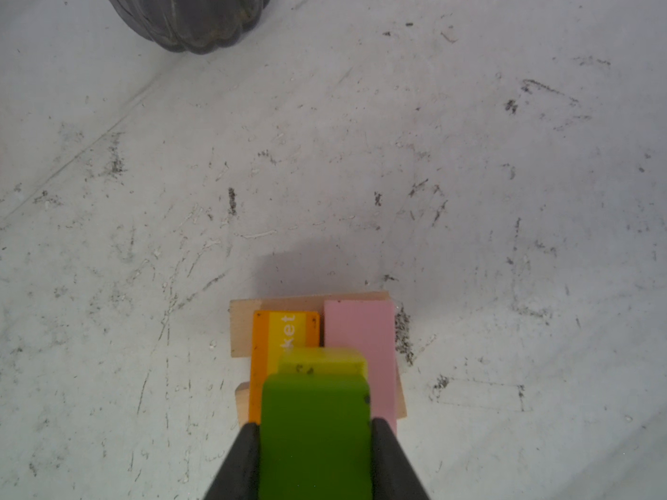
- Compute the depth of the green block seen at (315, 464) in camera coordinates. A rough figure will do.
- 8cm
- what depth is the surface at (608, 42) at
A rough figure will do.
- 21cm
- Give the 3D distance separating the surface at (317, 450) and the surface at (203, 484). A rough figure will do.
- 12cm
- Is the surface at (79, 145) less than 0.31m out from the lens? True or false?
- true
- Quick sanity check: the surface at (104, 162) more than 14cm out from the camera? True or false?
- true
